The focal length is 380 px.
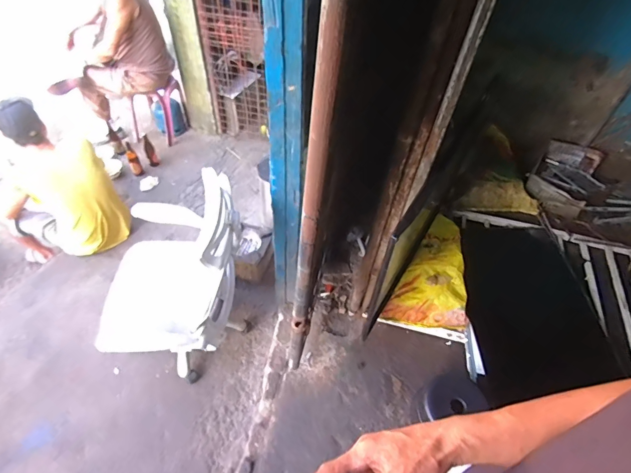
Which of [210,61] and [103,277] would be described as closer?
[103,277]

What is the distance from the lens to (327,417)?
1.417 metres

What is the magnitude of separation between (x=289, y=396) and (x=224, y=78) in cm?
201.2

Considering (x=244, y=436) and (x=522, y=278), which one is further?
(x=522, y=278)

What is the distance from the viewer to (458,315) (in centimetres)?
153.8

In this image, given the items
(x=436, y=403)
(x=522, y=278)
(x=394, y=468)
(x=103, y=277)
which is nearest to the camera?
(x=394, y=468)

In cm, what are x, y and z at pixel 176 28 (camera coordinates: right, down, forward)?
(-85.6, -127.9, 232.3)

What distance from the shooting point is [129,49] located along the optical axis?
2148mm

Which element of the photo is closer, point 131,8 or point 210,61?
point 131,8

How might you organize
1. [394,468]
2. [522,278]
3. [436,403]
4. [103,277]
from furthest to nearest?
[103,277] → [522,278] → [436,403] → [394,468]

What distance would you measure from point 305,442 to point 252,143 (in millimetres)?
2112

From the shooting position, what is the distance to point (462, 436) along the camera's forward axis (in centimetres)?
36.9

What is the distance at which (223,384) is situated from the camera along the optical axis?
5.394 feet

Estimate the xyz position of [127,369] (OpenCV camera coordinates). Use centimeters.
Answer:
(-82.6, 58.4, 165.8)

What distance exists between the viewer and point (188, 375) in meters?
1.610

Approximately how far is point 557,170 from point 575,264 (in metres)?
0.613

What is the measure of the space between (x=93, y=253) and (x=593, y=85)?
277.7 centimetres

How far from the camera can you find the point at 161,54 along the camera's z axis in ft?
7.463

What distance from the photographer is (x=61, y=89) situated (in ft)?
7.165

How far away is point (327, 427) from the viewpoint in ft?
4.594

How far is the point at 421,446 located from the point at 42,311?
200.1 centimetres

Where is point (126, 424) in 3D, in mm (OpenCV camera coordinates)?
(-760, 756, 1519)

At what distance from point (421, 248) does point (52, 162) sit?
1.745 meters
